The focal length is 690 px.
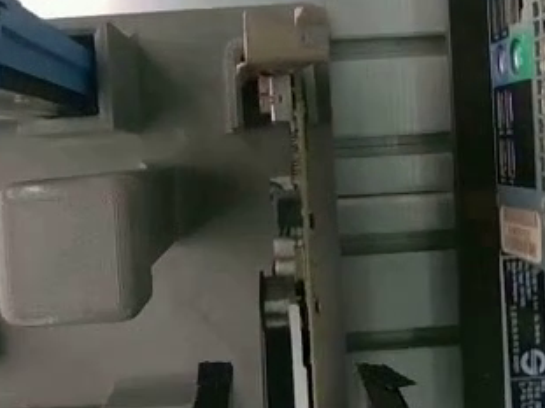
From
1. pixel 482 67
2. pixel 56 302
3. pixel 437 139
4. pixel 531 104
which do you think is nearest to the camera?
pixel 56 302

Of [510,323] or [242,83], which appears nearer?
[242,83]

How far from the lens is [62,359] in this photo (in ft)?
0.916

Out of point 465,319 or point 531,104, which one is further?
point 465,319

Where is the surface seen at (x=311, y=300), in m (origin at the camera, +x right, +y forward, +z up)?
(0.011, 0.203, -0.028)

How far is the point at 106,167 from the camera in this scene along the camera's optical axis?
0.898ft

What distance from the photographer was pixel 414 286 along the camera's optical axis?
0.285m

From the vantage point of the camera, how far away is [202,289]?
0.279 meters

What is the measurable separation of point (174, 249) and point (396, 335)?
0.321 feet

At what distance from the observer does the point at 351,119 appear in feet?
0.920

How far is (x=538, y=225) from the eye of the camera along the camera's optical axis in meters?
0.228

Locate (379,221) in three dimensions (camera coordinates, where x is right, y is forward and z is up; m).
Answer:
(0.044, 0.284, -0.007)

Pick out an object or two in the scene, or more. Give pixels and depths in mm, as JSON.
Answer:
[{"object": "holder tray", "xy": [165, 146], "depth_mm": 274}, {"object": "gpu", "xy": [304, 218], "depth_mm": 198}]

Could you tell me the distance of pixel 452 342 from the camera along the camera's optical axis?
0.287 meters

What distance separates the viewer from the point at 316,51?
0.154 metres

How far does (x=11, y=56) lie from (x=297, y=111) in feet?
0.251

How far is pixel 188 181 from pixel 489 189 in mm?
117

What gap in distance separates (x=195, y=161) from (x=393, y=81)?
0.086m
